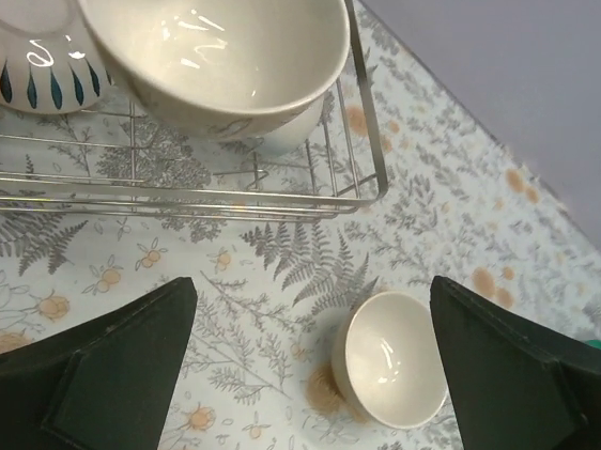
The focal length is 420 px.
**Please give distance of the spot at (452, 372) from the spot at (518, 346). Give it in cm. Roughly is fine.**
4 centimetres

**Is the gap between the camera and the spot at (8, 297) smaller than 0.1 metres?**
no

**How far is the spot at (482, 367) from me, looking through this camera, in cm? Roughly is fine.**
10 centimetres

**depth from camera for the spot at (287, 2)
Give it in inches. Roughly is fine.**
9 inches

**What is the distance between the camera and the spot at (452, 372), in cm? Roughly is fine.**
12 centimetres

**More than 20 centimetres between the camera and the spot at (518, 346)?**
no

